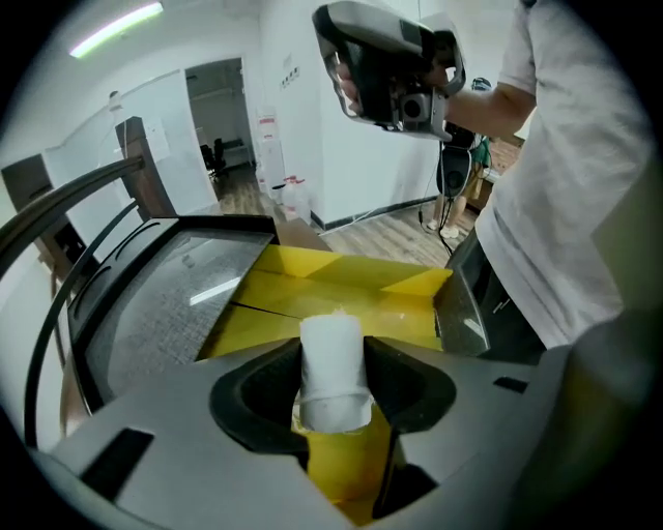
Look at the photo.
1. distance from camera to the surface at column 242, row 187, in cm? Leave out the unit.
313.0
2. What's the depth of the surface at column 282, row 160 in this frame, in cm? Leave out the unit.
220.0
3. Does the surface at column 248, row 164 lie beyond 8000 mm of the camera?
No.
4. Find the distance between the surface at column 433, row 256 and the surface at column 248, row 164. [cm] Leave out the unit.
601.6
